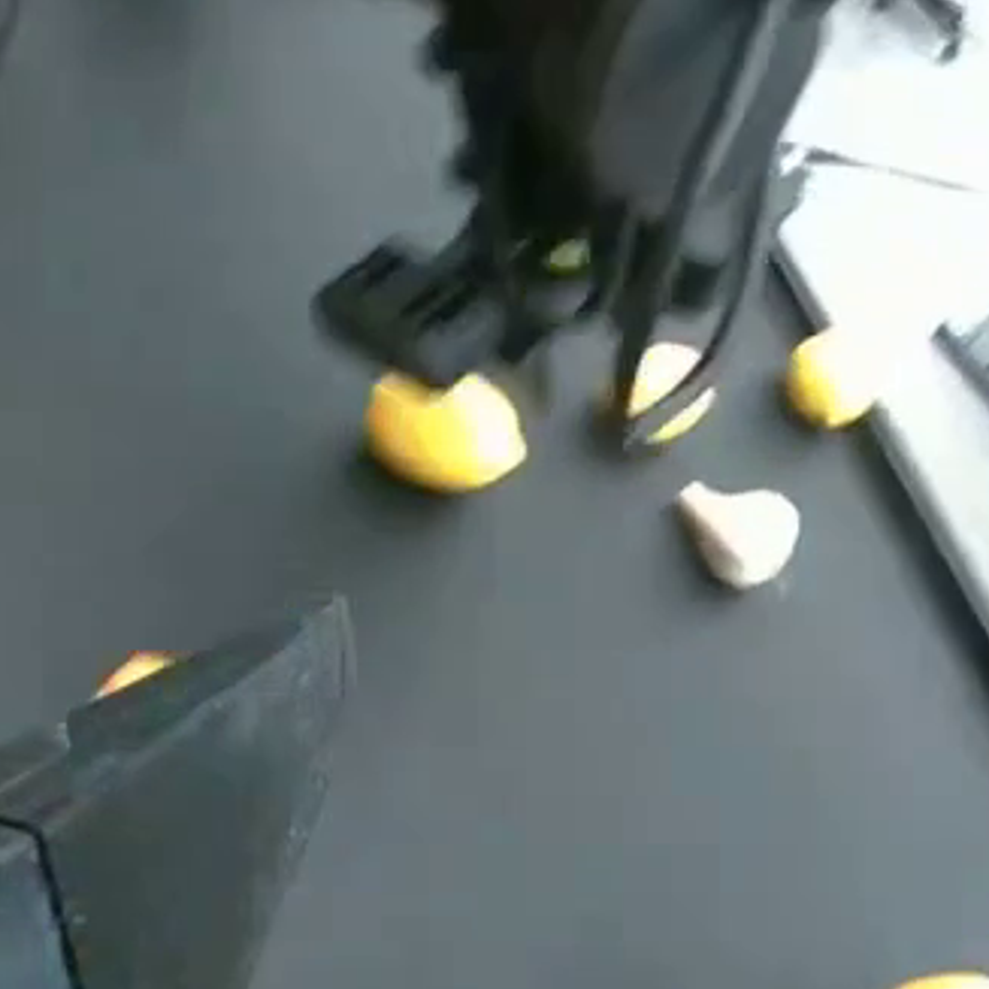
(1) how far away is the yellow lemon at pixel (446,434) from the garlic at pixel (739,524)
Options: 33.8 cm | 16.2 cm
Solution: 16.2 cm
(2) What does the garlic at pixel (739,524) measure across?
Options: 15.2 cm | 5.3 cm | 9.0 cm | 3.1 cm
Solution: 5.3 cm
(3) Which has the larger depth value, the yellow lemon at pixel (446,434) or the garlic at pixel (739,524)?
Options: the garlic | the yellow lemon
Solution: the garlic
